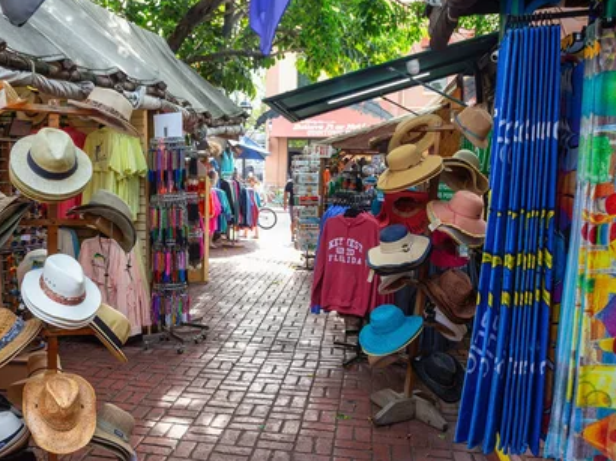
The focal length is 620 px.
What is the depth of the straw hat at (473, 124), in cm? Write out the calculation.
Endpoints: (457, 113), (486, 146)
Actual span ~ 30.3 cm
Apparent span = sqrt((486 - 457)**2 + (146 - 113)**2) = 44 px
Distance = focal length * actual span / apparent span = 620 * 30.3 / 44 = 427.0 cm
